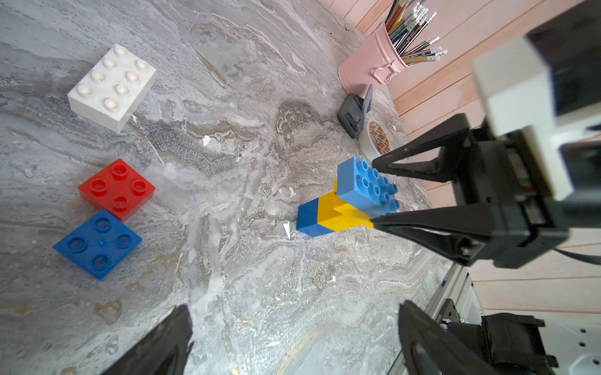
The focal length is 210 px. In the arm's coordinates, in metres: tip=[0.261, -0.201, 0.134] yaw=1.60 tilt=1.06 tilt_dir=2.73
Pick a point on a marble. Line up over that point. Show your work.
Marble: pixel (293, 303)
Spot straight below the gripper: (209, 305)
Gap right in the image ≈ 0.090 m
Gap up in the image ≈ -0.001 m
Image right, in the arm's axes = (cos(yaw), sin(yaw)) = (cos(1.60), sin(1.60)) = (-0.029, 1.000)
Image up, in the arm's axes = (-sin(yaw), cos(yaw)) = (-1.000, -0.029)
Move = gap right × image right + gap up × image up = 0.090 × (-0.029, 1.000) + (-0.001) × (-1.000, -0.029) = (-0.002, 0.090) m
Target = tip + move = (0.261, -0.201) + (-0.002, 0.090) = (0.259, -0.111) m
Length of the move = √((-0.002)² + 0.090²) = 0.090 m
Lined up already (within 0.02 m)? 0.090 ≥ 0.02, so no
